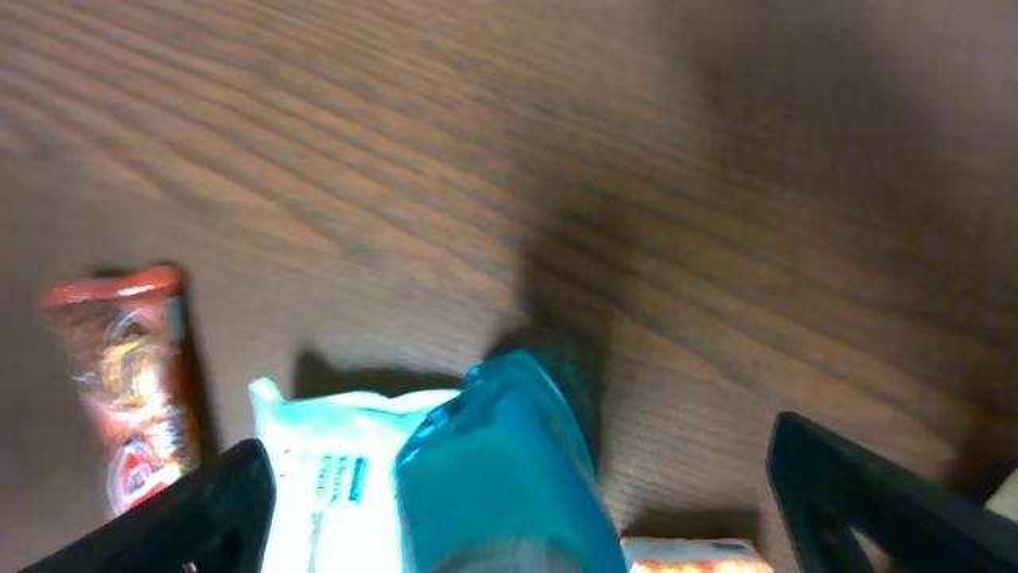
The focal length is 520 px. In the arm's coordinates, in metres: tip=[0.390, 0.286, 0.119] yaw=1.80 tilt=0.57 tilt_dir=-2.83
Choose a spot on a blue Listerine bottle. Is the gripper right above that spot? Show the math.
Blue Listerine bottle: at (503, 511)
Spot straight below the gripper: (503, 474)
Offset right in the picture ≈ 0.000 m
Offset up in the picture ≈ -0.004 m
Picture right, in the arm's axes = (cos(yaw), sin(yaw)) = (cos(1.80), sin(1.80)) = (-0.227, 0.974)
Picture up, in the arm's axes = (-sin(yaw), cos(yaw)) = (-0.974, -0.227)
Move = offset right × picture right + offset up × picture up = 0.000 × (-0.227, 0.974) + (-0.004) × (-0.974, -0.227) = (0.004, 0.001) m
New position = tip + move = (0.390, 0.286) + (0.004, 0.001) = (0.394, 0.287) m
Length of the move = √(0.004² + 0.001²) = 0.004 m
Lined up (within 0.02 m)? 0.004 < 0.02, so yes
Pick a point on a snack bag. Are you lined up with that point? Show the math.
Snack bag: at (334, 436)
Spot straight below the gripper: (503, 474)
Offset right in the picture ≈ -0.070 m
Offset up in the picture ≈ -0.009 m (as if seen from straight overhead; perspective puts the point's pixel above the landing spot)
Picture right, in the arm's axes = (cos(yaw), sin(yaw)) = (cos(1.80), sin(1.80)) = (-0.227, 0.974)
Picture up, in the arm's axes = (-sin(yaw), cos(yaw)) = (-0.974, -0.227)
Move = offset right × picture right + offset up × picture up = -0.070 × (-0.227, 0.974) + (-0.009) × (-0.974, -0.227) = (0.025, -0.066) m
New position = tip + move = (0.390, 0.286) + (0.025, -0.066) = (0.415, 0.220) m
Length of the move = √(0.025² + (-0.066)²) = 0.071 m
Lined up (within 0.02 m)? 0.071 ≥ 0.02, so no
